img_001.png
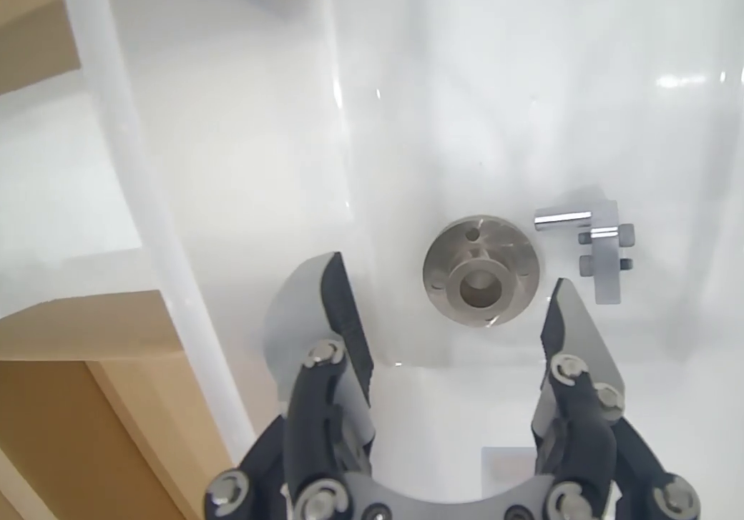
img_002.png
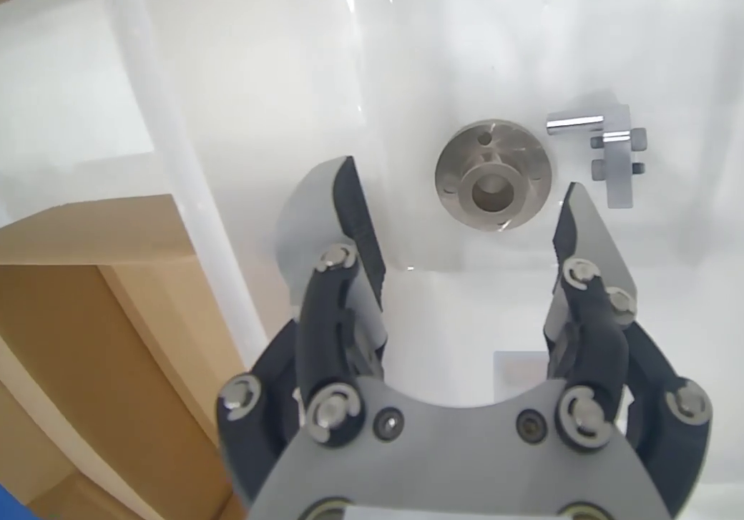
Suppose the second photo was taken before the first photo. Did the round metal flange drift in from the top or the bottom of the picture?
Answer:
the top
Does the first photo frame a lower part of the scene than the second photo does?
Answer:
no
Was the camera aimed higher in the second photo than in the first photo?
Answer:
no
